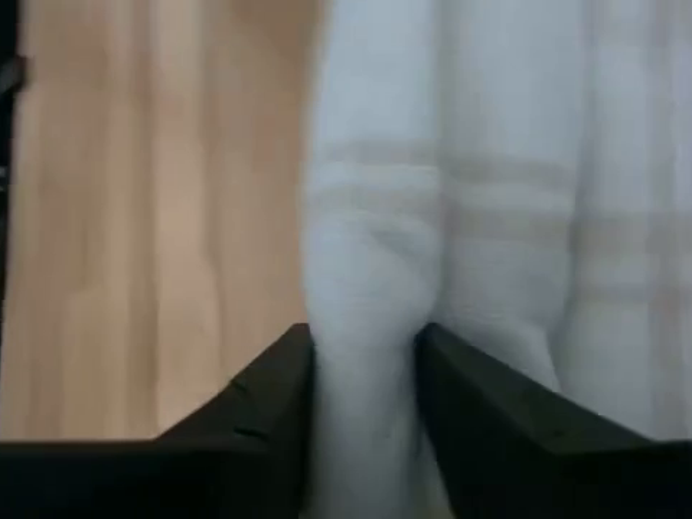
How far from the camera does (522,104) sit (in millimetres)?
125

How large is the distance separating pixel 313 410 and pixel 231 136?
0.15m

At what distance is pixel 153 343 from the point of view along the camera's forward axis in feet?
0.73

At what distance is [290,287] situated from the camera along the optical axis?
0.573 ft

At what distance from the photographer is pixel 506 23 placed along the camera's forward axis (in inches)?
5.09

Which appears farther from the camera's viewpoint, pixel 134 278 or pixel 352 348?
pixel 134 278

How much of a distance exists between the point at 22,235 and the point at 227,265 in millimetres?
232

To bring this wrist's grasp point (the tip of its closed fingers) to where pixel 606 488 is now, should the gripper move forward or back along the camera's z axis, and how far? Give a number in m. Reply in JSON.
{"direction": "back", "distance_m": 0.064}

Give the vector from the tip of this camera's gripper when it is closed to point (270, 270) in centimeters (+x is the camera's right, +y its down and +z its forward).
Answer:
(-3.5, -1.5, 7.3)

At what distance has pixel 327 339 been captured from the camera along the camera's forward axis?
96 mm

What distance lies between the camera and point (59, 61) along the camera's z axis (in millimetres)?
334

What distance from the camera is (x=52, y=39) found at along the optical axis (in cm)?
34.6

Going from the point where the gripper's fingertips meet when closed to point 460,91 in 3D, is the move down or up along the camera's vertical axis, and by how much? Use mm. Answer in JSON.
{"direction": "up", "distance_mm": 64}

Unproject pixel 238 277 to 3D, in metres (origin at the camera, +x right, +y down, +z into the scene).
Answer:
(-0.045, 0.008, 0.193)

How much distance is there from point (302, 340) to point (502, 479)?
4.3cm

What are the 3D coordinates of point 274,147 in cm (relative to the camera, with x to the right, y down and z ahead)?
(-2.9, -4.6, 19.0)

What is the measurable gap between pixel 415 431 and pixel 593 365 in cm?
5.0

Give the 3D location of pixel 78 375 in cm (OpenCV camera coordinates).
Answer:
(-15.4, 6.7, 26.0)

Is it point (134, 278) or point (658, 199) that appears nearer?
point (658, 199)

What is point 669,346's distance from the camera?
0.11m

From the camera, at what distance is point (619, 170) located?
12.1cm

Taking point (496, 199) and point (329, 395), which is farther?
point (496, 199)

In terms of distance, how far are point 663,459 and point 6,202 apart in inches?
17.39

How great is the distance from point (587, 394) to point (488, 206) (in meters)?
0.05

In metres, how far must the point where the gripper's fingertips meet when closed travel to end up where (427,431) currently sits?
0.02

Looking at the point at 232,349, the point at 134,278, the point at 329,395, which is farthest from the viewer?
the point at 134,278

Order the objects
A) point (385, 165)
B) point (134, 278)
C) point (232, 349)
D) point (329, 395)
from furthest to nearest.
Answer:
point (134, 278)
point (232, 349)
point (385, 165)
point (329, 395)
